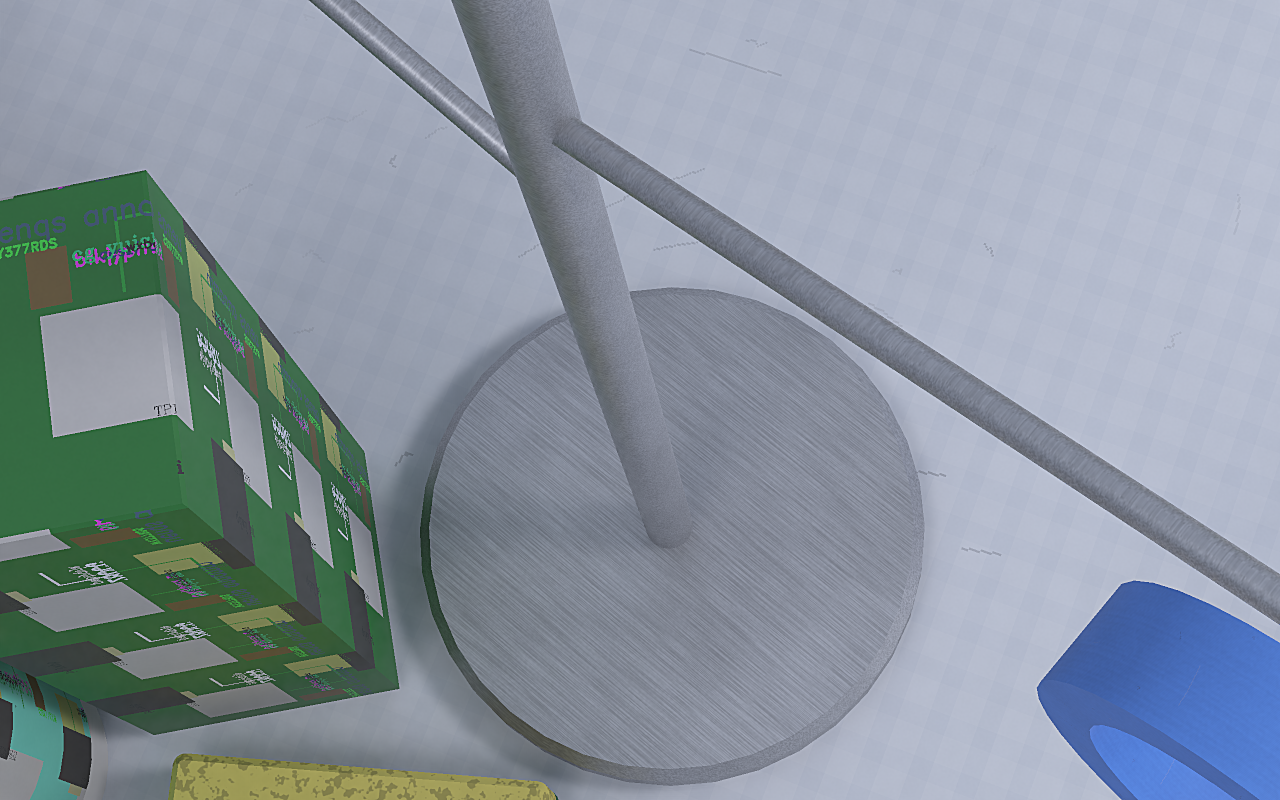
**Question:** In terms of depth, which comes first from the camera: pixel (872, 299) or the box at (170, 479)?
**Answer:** The box at (170, 479)

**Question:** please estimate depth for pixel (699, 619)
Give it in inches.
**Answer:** Around 24.7 inches

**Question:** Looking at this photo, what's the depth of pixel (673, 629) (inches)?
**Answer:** Around 24.7 inches

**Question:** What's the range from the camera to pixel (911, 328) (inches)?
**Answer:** Around 25.9 inches

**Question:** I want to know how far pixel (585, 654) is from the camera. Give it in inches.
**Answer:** Around 24.7 inches

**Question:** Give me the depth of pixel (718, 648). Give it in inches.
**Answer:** Around 24.6 inches

